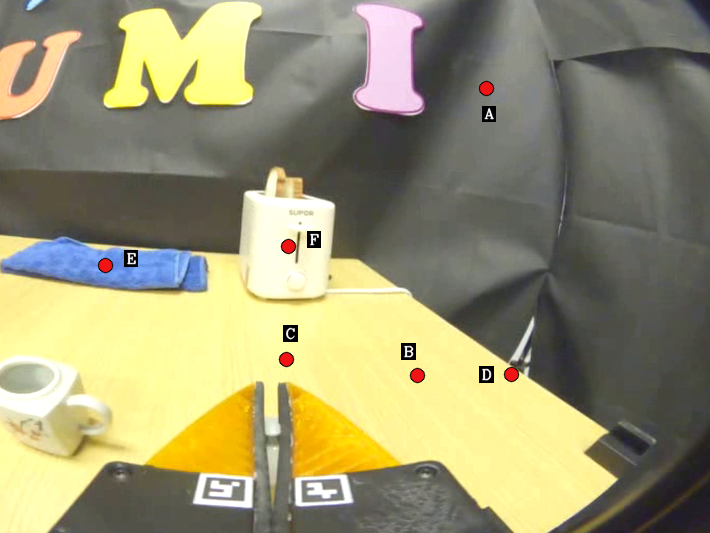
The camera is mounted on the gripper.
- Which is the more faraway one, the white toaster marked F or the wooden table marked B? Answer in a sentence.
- The white toaster is farther.
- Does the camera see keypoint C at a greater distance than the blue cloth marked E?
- No.
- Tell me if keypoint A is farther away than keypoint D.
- Yes.
